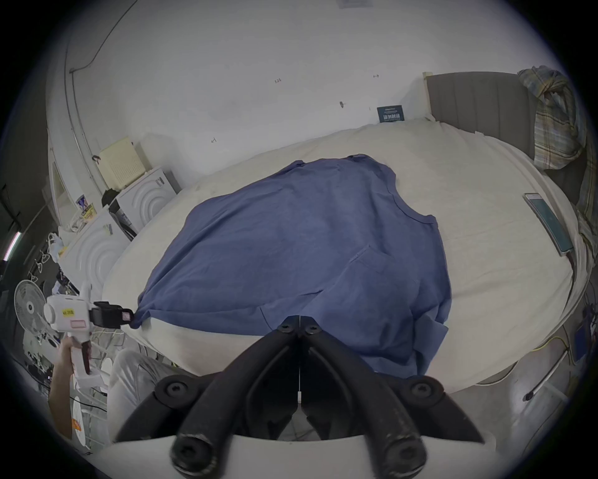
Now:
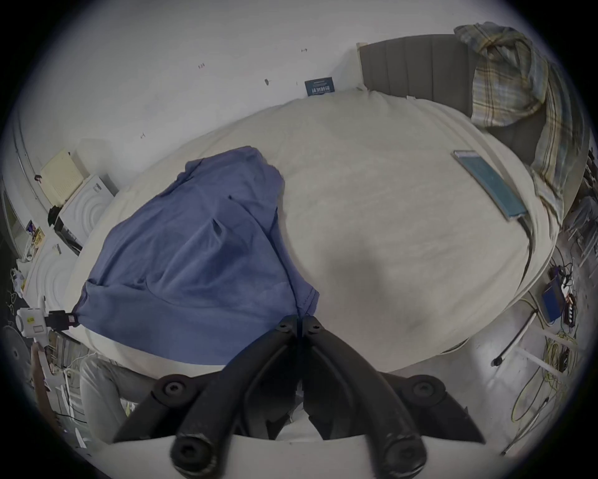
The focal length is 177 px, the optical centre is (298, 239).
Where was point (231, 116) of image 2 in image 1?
[305, 134]
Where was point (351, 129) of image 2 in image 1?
[443, 164]
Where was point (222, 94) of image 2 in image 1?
[297, 111]
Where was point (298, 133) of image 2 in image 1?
[397, 162]
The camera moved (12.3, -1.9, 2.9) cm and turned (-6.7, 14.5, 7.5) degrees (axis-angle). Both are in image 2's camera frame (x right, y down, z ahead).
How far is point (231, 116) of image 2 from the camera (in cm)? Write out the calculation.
In image 1: (305, 134)
Lens distortion: too large to triangulate
Depth: about 90.2 cm
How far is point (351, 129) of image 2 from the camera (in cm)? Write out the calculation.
In image 1: (443, 164)
Lens distortion: too large to triangulate
Depth: about 33.5 cm
